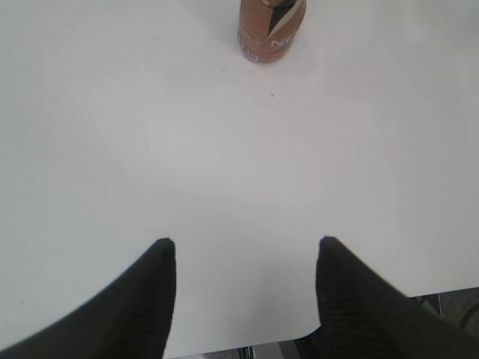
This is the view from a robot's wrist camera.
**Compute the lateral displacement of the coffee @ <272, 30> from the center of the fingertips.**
I'd say 2 centimetres to the right.

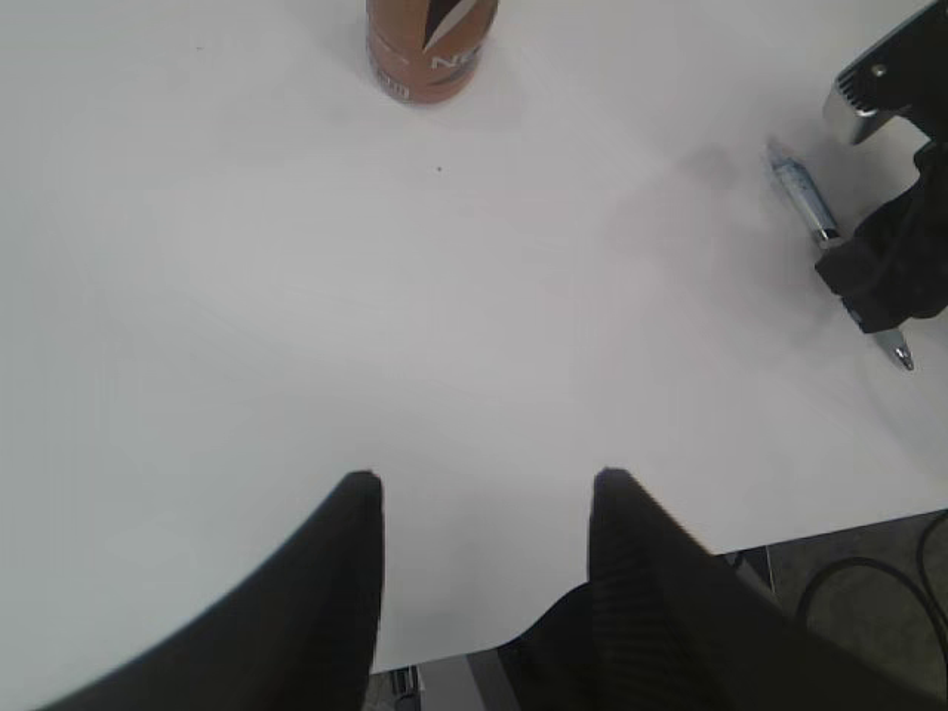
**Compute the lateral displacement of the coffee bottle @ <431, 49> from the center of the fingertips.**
I'd say 2 centimetres to the left.

